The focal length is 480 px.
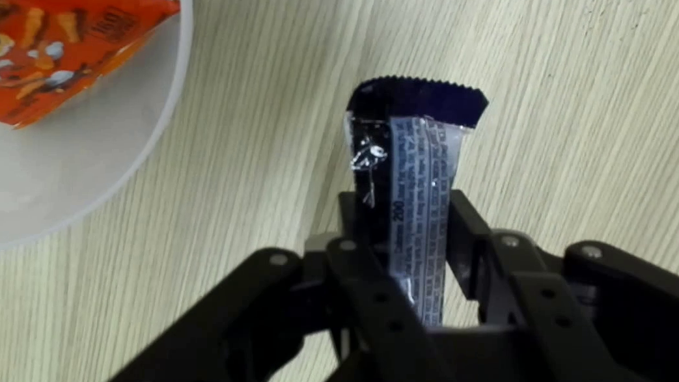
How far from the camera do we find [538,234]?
0.967ft

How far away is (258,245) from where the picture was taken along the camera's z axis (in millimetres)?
281

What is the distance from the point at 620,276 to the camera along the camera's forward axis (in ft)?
0.386

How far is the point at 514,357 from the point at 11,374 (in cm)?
32.2

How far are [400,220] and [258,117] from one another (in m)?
0.133

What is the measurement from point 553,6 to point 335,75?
4.77 inches

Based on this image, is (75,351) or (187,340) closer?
(187,340)

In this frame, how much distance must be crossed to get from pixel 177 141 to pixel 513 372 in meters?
0.219

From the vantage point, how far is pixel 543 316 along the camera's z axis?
91 millimetres

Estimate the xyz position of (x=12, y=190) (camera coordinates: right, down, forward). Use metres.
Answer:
(-0.162, 0.000, 0.228)

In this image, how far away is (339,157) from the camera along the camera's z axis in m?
0.270

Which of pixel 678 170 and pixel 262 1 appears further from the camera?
pixel 678 170

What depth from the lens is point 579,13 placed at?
258 millimetres

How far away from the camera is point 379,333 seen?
0.086m

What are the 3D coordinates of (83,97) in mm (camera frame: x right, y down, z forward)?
(-137, -50, 246)

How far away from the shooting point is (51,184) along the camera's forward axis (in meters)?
0.233

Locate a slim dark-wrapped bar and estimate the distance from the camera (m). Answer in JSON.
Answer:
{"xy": [424, 170], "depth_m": 0.151}

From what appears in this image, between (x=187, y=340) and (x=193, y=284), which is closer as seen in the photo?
(x=187, y=340)

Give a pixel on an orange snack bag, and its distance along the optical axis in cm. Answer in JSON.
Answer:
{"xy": [50, 34], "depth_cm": 16.4}
